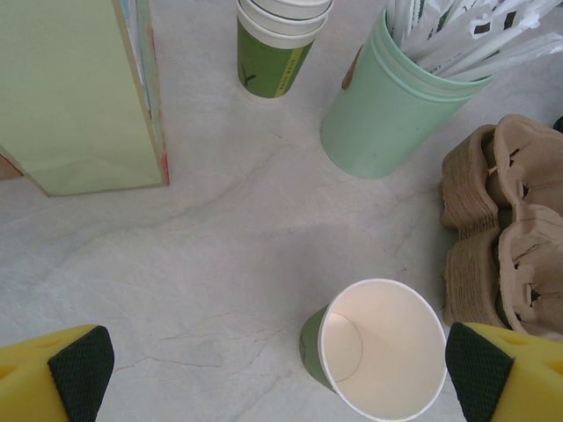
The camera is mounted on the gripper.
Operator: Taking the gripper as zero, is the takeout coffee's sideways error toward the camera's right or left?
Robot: Right.
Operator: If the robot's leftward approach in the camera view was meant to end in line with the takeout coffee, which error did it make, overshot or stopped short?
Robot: Overshot.
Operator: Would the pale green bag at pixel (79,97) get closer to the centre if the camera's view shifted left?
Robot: Yes.
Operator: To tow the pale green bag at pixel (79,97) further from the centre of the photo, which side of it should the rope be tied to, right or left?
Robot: Left.
